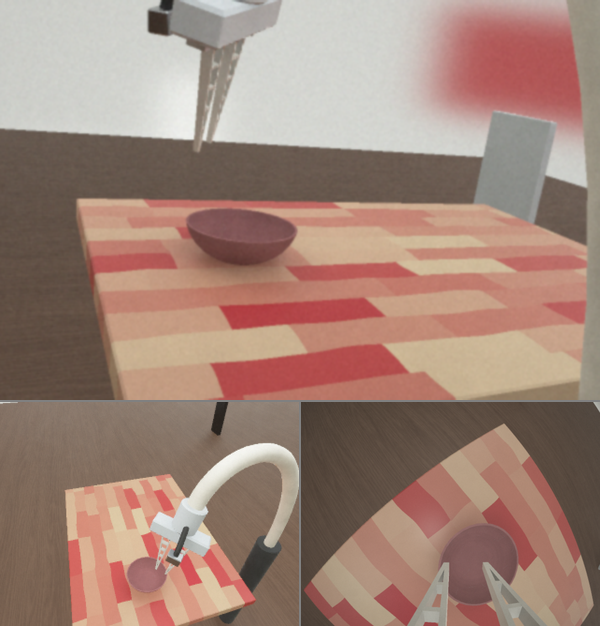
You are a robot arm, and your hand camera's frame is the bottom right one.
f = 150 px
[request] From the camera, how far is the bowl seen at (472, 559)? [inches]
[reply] Depth: 9.7 in.
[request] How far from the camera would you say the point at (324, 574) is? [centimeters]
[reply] Roughly 19.5 cm.
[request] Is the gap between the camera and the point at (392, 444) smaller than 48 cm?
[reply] Nope
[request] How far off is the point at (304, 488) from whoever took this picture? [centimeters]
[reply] Its depth is about 69.2 cm.
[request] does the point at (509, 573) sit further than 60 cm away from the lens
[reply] Nope
